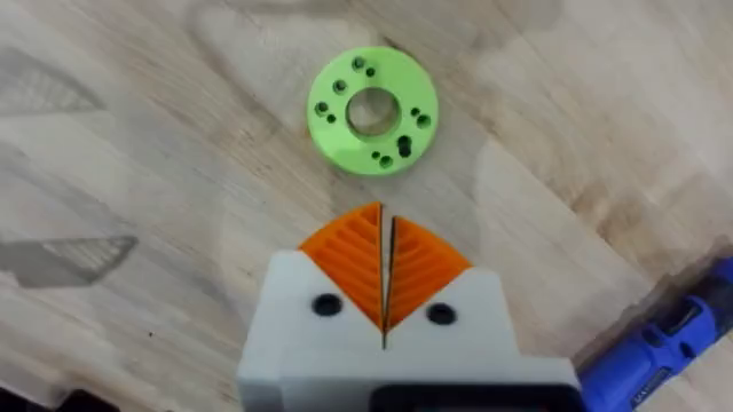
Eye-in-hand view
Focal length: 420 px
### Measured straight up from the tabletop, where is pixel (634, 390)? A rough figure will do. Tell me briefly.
Its height is 4cm.

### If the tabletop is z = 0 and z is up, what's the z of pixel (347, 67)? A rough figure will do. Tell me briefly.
Its height is 2cm.

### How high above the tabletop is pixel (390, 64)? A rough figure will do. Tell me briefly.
Its height is 2cm.

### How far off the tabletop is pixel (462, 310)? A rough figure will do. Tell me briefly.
Its height is 21cm.

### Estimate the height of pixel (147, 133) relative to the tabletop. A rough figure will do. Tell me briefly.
Its height is 0cm.

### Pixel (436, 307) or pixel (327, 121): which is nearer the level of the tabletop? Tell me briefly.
It's pixel (327, 121).

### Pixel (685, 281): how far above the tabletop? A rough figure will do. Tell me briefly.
Its height is 0cm.

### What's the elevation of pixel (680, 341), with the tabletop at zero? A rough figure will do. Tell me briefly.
It's 4cm up.

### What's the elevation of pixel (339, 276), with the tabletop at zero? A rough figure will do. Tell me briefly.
Its height is 19cm.

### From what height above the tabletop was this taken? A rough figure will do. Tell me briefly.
It's 30cm up.

